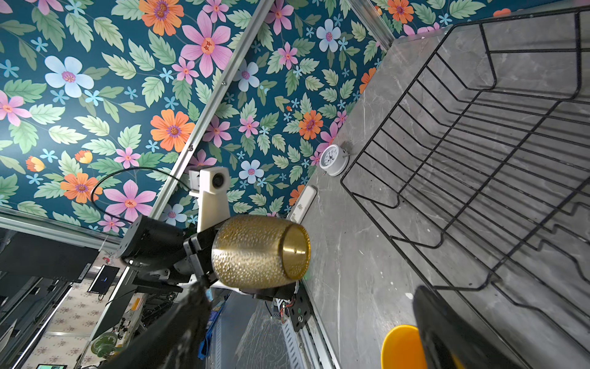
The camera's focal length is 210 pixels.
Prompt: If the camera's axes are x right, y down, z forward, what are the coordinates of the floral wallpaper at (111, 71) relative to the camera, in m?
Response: -0.516, -0.260, 0.538

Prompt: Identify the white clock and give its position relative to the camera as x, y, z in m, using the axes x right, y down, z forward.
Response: 0.081, -0.060, 0.636

